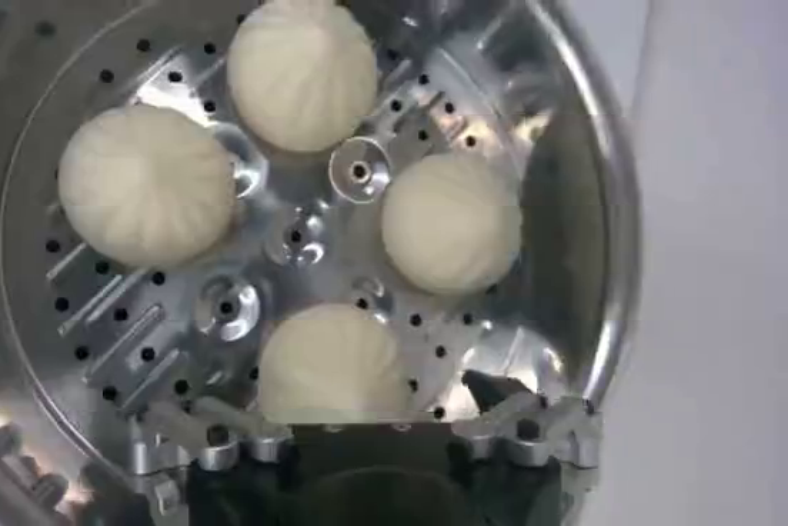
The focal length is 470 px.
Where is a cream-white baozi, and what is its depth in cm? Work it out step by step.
Position in the image: (146, 166)
Edge pixels: (59, 185), (233, 185)
Apparent size = 233 - 59 = 174 px
True size ≈ 7.1 cm
Distance = focal length × true size / apparent size = 470 × 7.1 / 174 = 19.2 cm
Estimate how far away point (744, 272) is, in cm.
42.5
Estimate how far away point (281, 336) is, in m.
0.213
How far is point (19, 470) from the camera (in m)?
0.161
